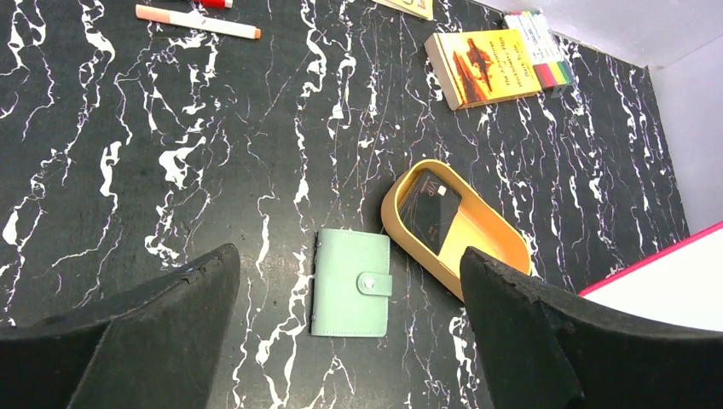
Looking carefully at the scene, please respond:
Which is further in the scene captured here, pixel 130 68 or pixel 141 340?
pixel 130 68

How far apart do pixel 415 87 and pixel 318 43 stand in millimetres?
139

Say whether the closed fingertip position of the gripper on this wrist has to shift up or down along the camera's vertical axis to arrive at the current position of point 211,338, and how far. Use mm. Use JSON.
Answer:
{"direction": "down", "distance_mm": 25}

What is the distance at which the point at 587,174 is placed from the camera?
1.928 feet

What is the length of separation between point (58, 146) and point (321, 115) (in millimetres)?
251

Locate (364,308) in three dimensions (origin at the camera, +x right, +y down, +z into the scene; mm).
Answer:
(10, 99, 367)

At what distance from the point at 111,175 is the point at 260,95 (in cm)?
16.6

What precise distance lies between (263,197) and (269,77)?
0.140 metres

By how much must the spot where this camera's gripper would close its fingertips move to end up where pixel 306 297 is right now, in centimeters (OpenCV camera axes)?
(-4.5, 7.1, 21.5)

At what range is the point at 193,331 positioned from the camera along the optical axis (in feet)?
0.345

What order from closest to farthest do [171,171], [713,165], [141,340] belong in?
[141,340], [171,171], [713,165]

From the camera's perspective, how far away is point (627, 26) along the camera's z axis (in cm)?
66.6

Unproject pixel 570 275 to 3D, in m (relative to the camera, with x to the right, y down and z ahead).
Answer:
(0.304, 0.095, 0.514)

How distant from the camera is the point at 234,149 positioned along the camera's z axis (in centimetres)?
37.6

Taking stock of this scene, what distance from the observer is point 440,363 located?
1.320ft

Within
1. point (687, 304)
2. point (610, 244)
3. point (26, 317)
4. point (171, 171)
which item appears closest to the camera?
point (26, 317)

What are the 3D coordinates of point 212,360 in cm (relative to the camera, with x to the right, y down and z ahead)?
(-4.7, 5.0, 12.0)

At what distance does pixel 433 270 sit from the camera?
0.403 m

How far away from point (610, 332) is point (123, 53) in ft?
1.429

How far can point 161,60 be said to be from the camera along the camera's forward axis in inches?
14.55

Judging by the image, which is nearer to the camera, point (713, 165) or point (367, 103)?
point (367, 103)

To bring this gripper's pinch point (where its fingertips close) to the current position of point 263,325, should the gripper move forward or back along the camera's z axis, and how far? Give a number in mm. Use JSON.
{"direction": "forward", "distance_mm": 193}

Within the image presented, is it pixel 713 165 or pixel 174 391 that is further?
pixel 713 165

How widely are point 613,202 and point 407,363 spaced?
456 mm

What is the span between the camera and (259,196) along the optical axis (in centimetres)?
37.3

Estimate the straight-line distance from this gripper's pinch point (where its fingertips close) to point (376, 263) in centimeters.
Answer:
23.9

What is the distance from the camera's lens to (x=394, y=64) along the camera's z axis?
1.602ft
